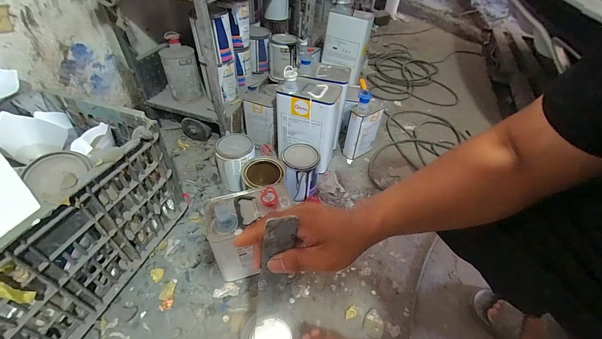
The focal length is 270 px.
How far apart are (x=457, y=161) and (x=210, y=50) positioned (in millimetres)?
618

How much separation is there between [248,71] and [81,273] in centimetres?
75.9

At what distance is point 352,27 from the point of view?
3.402 ft

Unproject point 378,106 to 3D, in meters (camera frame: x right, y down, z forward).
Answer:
(0.241, -0.197, 0.831)

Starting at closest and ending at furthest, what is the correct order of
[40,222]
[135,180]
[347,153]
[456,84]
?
[40,222], [135,180], [347,153], [456,84]

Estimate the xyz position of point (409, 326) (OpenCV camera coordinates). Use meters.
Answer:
(0.220, 0.316, 0.541)

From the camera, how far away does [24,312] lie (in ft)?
1.286

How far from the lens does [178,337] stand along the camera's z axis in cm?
50.7

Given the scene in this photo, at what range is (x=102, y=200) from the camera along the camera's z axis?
0.456m

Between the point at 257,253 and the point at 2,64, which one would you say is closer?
the point at 257,253

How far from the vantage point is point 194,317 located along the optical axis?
530 millimetres

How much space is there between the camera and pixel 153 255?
613 mm

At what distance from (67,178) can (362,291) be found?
0.576 meters

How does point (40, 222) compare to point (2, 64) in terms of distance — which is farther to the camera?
point (2, 64)

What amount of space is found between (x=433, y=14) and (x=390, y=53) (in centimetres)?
93.7

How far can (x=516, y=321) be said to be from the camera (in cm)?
51.0

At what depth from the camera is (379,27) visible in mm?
1883

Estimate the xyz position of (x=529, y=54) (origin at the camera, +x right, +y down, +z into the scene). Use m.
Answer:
(1.378, -0.693, 1.614)

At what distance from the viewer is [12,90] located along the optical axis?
1.887 feet

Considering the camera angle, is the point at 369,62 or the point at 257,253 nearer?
the point at 257,253

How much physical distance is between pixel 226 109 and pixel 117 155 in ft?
1.479

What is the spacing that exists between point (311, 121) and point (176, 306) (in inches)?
20.83

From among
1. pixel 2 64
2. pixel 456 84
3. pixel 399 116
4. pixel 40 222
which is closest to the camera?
pixel 40 222
